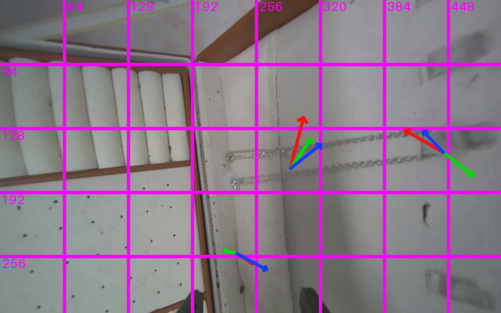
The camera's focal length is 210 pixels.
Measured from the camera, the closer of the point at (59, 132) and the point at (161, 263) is the point at (59, 132).
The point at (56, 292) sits 10.9 cm from the camera.
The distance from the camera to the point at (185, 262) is 14.9 cm.
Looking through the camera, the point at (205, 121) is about 15.4 cm away.
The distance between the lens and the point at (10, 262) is 10.0 cm.
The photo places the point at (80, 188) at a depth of 11.5 cm.
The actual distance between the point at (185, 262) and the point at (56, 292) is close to 7.1 cm.
